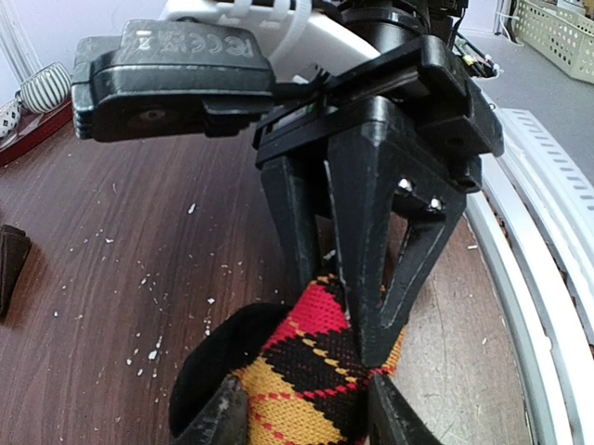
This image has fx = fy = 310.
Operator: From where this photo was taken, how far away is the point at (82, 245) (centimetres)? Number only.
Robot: 19.7
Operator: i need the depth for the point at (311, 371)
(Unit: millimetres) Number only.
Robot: 87
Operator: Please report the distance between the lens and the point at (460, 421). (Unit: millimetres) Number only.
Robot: 109
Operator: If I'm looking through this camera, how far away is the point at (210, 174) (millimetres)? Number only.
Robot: 229
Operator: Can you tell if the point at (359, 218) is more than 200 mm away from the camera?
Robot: No.
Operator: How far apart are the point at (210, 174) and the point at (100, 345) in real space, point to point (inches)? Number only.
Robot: 5.7
